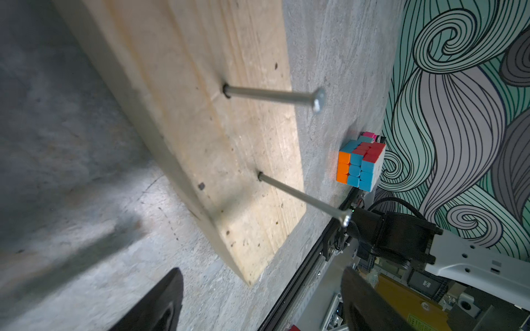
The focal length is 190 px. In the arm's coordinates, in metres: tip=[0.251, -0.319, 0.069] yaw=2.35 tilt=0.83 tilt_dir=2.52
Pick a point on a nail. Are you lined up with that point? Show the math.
Nail: pixel (313, 99)
Where the gripper would land if lowered straight down: (236, 253)
Gap right in the image ≈ -0.003 m
Gap up in the image ≈ 0.079 m
Image right, in the arm's axes = (cos(yaw), sin(yaw)) = (cos(2.35), sin(2.35)) = (-0.703, 0.711)
Image up, in the arm's axes = (-sin(yaw), cos(yaw)) = (-0.711, -0.703)
Move = gap right · image right + gap up · image up = -0.003 · (-0.703, 0.711) + 0.079 · (-0.711, -0.703) = (-0.054, -0.058) m
Target = tip + move = (0.251, -0.319) + (-0.054, -0.058) = (0.197, -0.377) m
Distance to move = √((-0.054)² + (-0.058)²) = 0.079 m
Lined up (within 0.02 m)? 0.079 ≥ 0.02, so no
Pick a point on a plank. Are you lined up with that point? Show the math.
Plank: pixel (164, 50)
Where the gripper would land if lowered straight down: (236, 253)
Gap right in the image ≈ -0.025 m
Gap up in the image ≈ 0.093 m
Image right, in the arm's axes = (cos(yaw), sin(yaw)) = (cos(2.35), sin(2.35)) = (-0.703, 0.711)
Image up, in the arm's axes = (-sin(yaw), cos(yaw)) = (-0.711, -0.703)
Move = gap right · image right + gap up · image up = -0.025 · (-0.703, 0.711) + 0.093 · (-0.711, -0.703) = (-0.049, -0.083) m
Target = tip + move = (0.251, -0.319) + (-0.049, -0.083) = (0.202, -0.402) m
Distance to move = √((-0.049)² + (-0.083)²) = 0.096 m
Lined up (within 0.02 m)? 0.096 ≥ 0.02, so no
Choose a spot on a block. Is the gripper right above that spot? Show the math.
Block: pixel (354, 170)
Where the gripper would land if lowered straight down: (236, 253)
Gap right in the image ≈ 0.249 m
Gap up in the image ≈ -0.022 m (measured in the arm's xy plane; from this camera angle, the point appears above the landing spot)
Image right, in the arm's axes = (cos(yaw), sin(yaw)) = (cos(2.35), sin(2.35)) = (-0.703, 0.711)
Image up, in the arm's axes = (-sin(yaw), cos(yaw)) = (-0.711, -0.703)
Move = gap right · image right + gap up · image up = 0.249 · (-0.703, 0.711) + (-0.022) · (-0.711, -0.703) = (-0.159, 0.193) m
Target = tip + move = (0.251, -0.319) + (-0.159, 0.193) = (0.092, -0.126) m
Distance to move = √((-0.159)² + 0.193²) = 0.250 m
Lined up (within 0.02 m)? 0.250 ≥ 0.02, so no
